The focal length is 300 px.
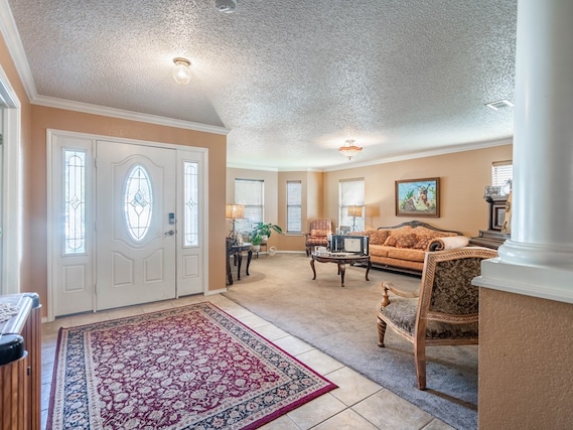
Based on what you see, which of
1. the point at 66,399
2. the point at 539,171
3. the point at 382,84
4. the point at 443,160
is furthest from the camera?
the point at 443,160

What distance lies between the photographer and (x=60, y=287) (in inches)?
137

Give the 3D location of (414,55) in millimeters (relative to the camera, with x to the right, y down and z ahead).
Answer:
(1023, -1270, 2361)

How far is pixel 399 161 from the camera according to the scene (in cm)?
683

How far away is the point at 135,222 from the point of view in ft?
12.8

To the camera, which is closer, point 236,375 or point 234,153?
point 236,375

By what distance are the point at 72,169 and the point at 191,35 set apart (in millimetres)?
2469

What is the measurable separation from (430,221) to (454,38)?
4738mm

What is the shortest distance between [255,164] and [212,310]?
499cm

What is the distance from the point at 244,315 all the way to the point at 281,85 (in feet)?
8.52

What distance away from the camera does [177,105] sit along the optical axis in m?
3.54

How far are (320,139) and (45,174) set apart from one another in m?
3.88

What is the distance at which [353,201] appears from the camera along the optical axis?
8.05m

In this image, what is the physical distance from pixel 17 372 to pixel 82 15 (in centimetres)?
205

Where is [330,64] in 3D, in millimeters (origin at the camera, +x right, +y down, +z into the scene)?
(377, -1270, 2513)

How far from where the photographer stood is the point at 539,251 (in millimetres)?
1076

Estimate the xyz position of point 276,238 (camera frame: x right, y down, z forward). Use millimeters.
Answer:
(-284, 672, 8598)

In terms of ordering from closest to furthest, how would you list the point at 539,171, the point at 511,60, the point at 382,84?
the point at 539,171
the point at 511,60
the point at 382,84

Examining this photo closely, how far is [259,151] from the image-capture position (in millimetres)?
6309

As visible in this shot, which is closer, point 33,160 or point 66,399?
point 66,399

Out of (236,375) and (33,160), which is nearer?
(236,375)

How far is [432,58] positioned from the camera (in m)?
2.41

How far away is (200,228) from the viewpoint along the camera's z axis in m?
4.36
